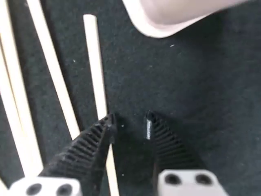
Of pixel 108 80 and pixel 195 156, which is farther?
pixel 108 80

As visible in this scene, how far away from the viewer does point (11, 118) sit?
0.113 m

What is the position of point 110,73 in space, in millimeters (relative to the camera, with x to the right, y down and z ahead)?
(-11, -13, 115)

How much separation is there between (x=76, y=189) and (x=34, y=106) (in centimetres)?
6.4

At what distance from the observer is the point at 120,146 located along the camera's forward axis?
0.127 meters

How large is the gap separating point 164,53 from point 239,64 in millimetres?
52

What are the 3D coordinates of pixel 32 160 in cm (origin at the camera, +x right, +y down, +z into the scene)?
(-6.2, 4.2, 12.0)

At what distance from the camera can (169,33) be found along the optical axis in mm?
111

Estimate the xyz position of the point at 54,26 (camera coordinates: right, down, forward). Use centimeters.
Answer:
(-4.2, -3.9, 10.5)

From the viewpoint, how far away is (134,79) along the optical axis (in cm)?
11.7

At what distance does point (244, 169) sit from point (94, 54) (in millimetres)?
140

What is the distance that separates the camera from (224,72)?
0.123 meters

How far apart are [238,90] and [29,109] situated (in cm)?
13.6

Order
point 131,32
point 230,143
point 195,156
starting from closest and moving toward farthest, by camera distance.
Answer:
point 195,156, point 131,32, point 230,143

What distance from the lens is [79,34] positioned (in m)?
0.107

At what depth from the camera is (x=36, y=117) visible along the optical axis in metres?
0.116

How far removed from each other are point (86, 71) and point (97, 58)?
1.1cm

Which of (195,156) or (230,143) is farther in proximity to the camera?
(230,143)

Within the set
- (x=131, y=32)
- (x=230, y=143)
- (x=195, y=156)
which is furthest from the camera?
(x=230, y=143)

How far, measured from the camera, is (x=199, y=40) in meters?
0.116

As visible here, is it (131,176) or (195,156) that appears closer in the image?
(195,156)

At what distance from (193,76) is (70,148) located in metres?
0.086

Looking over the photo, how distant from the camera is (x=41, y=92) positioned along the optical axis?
0.112m
